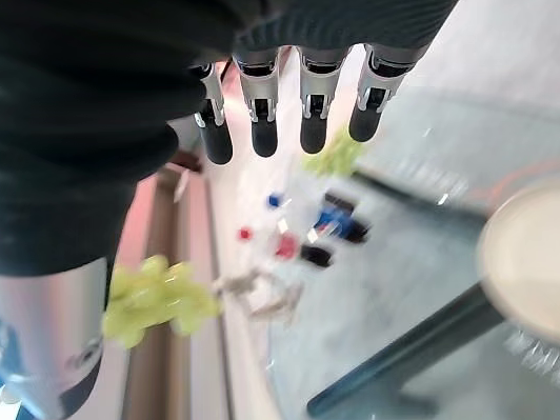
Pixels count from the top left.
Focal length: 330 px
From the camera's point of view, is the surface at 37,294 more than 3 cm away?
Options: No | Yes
Yes
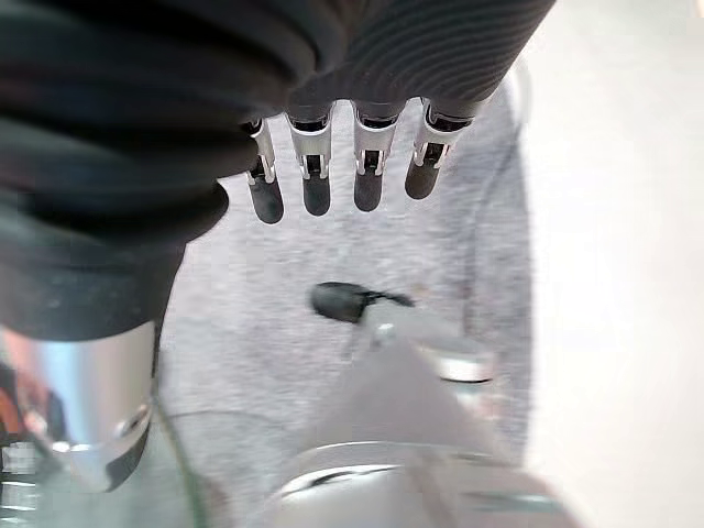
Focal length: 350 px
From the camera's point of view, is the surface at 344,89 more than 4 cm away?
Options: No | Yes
Yes
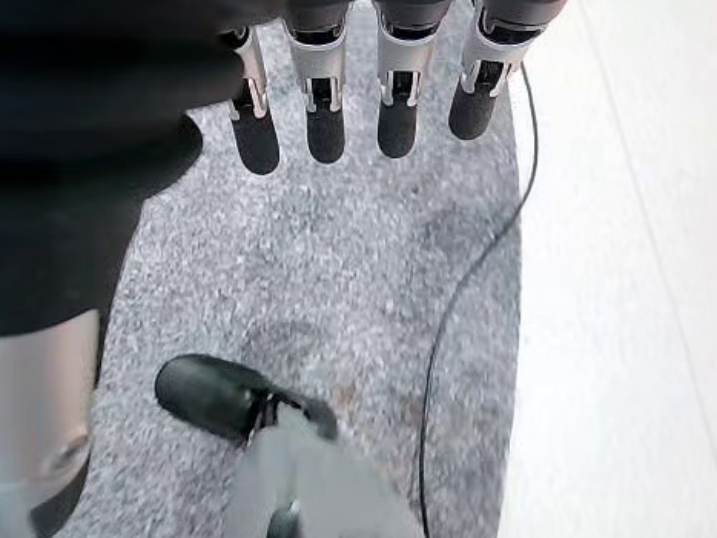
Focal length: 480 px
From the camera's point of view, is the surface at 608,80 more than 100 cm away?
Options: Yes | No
No
